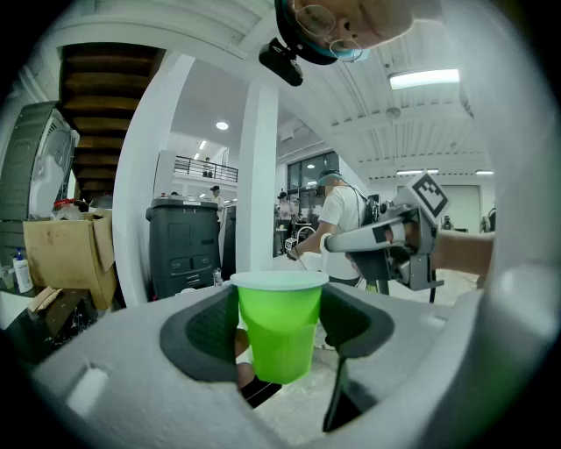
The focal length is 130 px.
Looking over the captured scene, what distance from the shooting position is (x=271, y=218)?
101.1 cm

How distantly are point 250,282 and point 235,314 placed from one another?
30 mm

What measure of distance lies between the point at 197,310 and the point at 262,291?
0.115 feet

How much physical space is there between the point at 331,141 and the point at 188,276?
2951 mm

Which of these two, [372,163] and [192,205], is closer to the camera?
[192,205]

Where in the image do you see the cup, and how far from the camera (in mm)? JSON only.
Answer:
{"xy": [278, 307], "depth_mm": 68}

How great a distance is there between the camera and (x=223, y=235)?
1478 mm

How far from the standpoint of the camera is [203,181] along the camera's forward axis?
14.532ft

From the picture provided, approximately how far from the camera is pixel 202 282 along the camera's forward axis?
931 mm

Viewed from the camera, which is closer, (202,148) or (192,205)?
(192,205)

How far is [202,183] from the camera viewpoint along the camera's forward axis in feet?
14.56

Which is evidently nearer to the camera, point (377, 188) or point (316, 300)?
point (316, 300)

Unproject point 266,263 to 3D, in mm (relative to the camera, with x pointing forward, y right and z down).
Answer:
(1002, -112, 318)

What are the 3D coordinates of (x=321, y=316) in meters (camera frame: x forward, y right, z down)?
(0.084, 0.030, 0.069)

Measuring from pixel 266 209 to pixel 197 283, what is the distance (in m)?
0.82

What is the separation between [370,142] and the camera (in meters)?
2.37

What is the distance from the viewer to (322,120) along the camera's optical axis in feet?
5.79

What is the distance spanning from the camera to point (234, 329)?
2.85 inches
